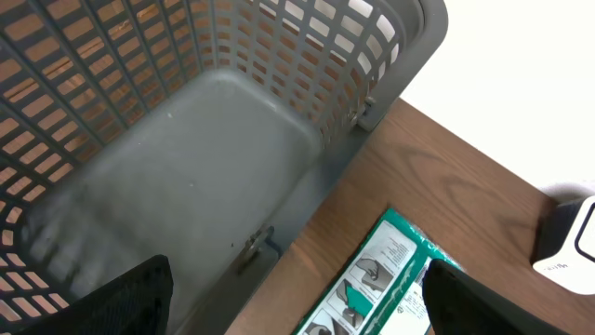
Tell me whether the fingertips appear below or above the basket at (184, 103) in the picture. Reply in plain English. In the picture, the fingertips are below the basket at (184, 103).
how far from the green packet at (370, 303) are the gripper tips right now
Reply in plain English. 343mm from the fingertips.
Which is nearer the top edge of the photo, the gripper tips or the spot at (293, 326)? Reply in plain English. The gripper tips are closer to the top edge than the spot at (293, 326).
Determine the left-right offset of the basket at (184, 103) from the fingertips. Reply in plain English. Around 167mm to the left.
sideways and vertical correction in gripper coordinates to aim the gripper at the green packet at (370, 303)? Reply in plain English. Move 93mm to the right and 260mm down.
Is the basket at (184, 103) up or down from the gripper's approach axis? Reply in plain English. You'd move down.
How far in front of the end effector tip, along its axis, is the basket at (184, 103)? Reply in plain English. Around 362mm forward.
